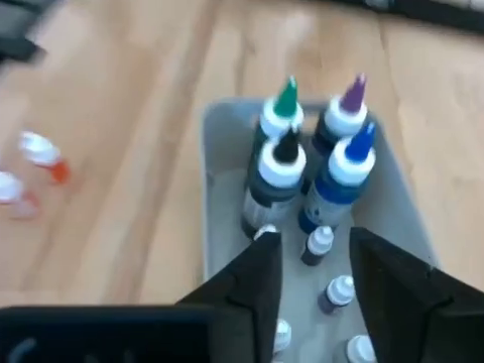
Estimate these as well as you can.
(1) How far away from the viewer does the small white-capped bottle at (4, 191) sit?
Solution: The small white-capped bottle at (4, 191) lies at roughly 21.6 cm from the camera.
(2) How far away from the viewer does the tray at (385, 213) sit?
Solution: The tray at (385, 213) lies at roughly 24.3 cm from the camera.
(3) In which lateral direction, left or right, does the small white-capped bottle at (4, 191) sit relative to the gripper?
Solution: The lateral correction needed for the small white-capped bottle at (4, 191) is to the left.
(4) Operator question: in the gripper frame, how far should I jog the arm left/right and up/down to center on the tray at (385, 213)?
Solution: The in-plane displacement from the gripper axis to the tray at (385, 213) amounts to 6.4 cm right and 5.0 cm down.
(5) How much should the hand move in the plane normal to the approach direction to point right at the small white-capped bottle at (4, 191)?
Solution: In gripper coordinates, pointing the fingers straight at the small white-capped bottle at (4, 191) calls for a shift of 19.8 cm left and 2.5 cm down.
